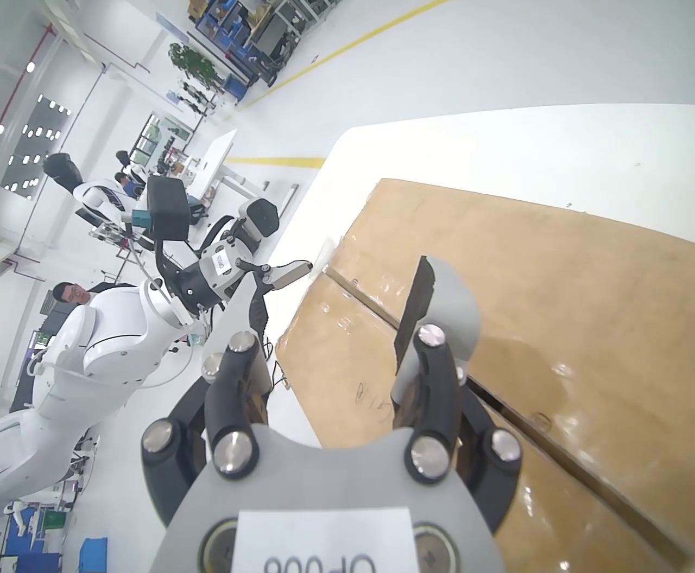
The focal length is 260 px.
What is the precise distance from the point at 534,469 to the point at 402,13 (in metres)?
3.169

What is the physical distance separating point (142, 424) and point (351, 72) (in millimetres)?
4400

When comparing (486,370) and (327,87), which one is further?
(327,87)

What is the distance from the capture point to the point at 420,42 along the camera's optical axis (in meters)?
1.764

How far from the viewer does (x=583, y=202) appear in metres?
0.278

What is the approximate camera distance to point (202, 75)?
15.964 ft

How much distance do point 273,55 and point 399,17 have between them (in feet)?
9.599

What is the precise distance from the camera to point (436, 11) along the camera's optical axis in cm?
177.4

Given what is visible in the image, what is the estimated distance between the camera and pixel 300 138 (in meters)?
2.513

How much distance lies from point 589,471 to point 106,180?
240.1 centimetres

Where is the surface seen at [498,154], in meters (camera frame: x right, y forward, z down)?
(0.238, 0.374, -0.181)

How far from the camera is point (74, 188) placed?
158.8cm

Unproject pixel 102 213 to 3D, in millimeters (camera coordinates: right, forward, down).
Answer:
(-1499, 1564, -389)

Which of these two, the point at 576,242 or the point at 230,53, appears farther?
the point at 230,53

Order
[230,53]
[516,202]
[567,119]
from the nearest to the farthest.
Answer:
[516,202]
[567,119]
[230,53]

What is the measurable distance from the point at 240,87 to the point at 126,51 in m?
2.448

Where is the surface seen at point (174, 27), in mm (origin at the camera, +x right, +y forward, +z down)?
(-3060, 4371, -4579)

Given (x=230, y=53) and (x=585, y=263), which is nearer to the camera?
(x=585, y=263)

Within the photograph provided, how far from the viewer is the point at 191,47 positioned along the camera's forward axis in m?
4.633

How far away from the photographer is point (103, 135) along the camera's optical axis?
515.8 cm

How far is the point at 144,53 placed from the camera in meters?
4.805

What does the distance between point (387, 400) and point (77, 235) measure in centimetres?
743.3

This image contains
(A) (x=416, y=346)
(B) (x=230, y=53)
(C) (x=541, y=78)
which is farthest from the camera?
(B) (x=230, y=53)
